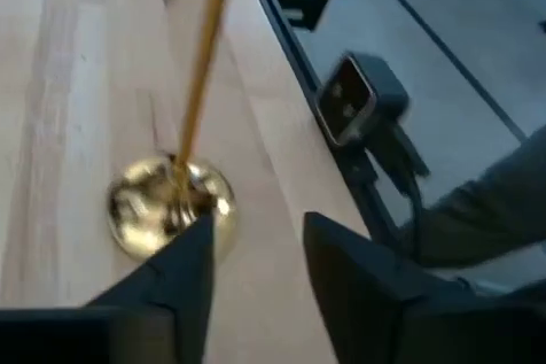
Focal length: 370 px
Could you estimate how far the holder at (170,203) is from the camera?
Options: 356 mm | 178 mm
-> 178 mm
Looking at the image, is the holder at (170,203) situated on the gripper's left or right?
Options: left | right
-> left
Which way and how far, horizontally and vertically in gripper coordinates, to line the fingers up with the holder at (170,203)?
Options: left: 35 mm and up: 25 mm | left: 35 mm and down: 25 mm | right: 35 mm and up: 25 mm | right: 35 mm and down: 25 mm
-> left: 35 mm and down: 25 mm
